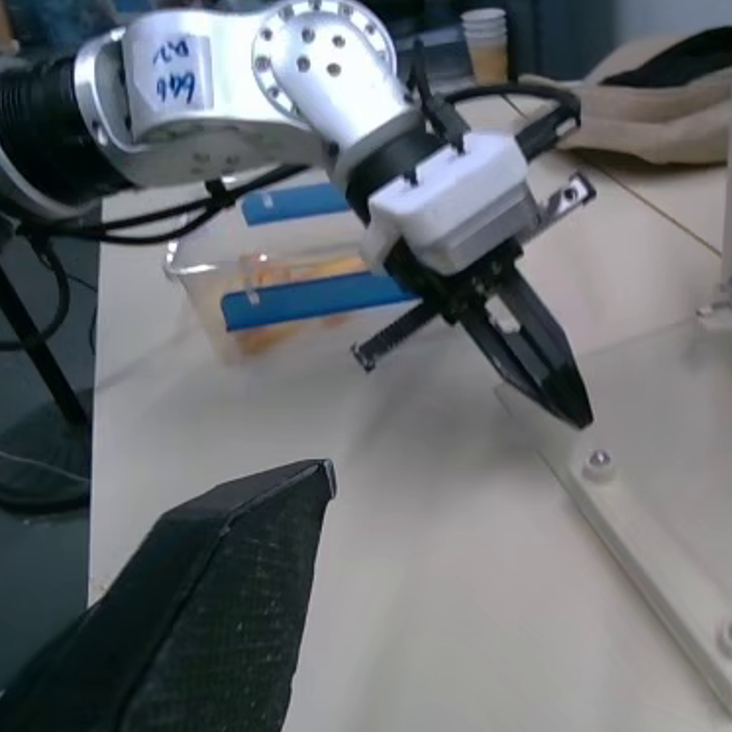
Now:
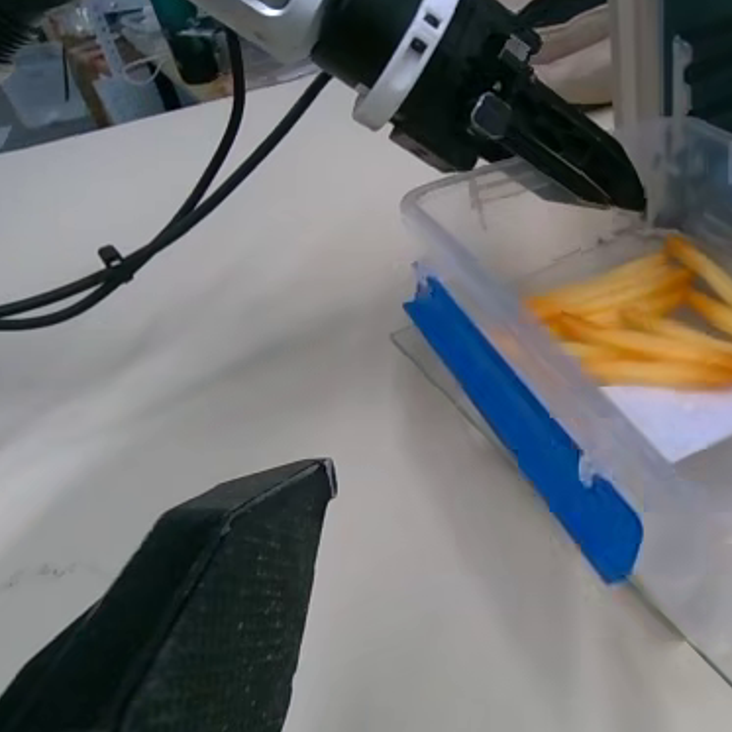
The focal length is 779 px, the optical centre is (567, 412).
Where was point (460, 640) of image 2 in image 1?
[526, 687]
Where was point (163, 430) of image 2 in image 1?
[275, 444]
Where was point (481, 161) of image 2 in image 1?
moved
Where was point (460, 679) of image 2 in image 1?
[522, 725]
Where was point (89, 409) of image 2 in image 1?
[211, 414]
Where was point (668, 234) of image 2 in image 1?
out of view
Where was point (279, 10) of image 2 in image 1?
moved
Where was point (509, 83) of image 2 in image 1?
moved
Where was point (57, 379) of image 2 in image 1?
[186, 382]
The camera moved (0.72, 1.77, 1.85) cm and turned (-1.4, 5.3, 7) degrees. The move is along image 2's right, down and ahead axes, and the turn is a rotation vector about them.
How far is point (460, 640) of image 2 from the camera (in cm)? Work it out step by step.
In image 1: (526, 687)
Lens distortion: small
Without the rotation = (526, 687) rotated by (1.4, -5.3, -7) degrees = (487, 675)
Parallax in y = 675 − 640 = 35 px
Pixels from centre = 675 − 412 = 263 px
Depth = (focal length × move down − pixels from centre × move ahead) ÷ parallax = (779 × 1.77 − 263 × 1.85) ÷ 35 = (1378.83 − 486.55) ÷ 35 = 892.28 ÷ 35 = 25.5 cm
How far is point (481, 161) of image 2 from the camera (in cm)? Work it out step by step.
In image 1: it moved, so can't triangulate
Depth by eye ≈ 30.9 cm
